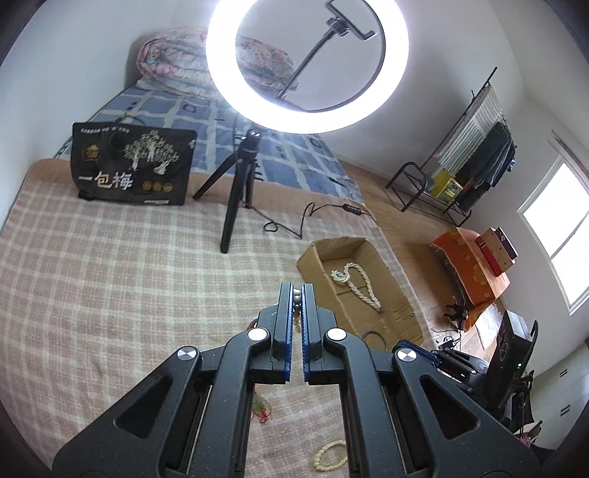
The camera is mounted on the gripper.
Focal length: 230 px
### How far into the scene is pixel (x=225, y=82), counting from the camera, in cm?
Depth: 21.9 cm.

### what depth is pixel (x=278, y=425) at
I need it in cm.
Approximately 22.2 cm.

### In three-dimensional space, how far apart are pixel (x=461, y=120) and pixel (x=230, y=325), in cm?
Approximately 213.3 cm.

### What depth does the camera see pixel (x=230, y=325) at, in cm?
About 29.8 cm from the camera.

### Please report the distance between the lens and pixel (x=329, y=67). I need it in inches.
Around 49.8 in.

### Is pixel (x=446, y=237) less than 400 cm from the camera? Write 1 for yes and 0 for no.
1

